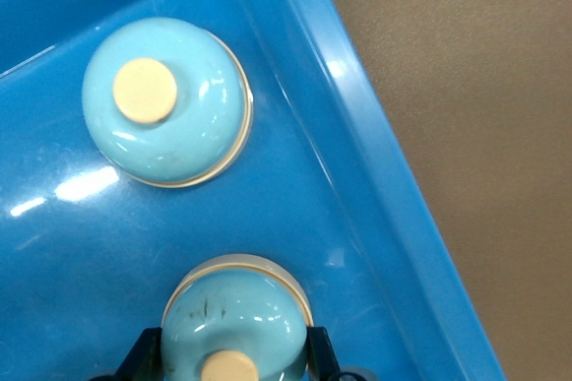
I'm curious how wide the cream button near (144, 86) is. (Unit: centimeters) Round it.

~2 centimeters.

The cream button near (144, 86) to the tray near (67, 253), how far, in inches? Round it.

~4 inches.

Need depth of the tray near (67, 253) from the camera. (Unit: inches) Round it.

~7 inches.

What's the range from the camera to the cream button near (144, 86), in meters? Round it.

~0.12 meters.

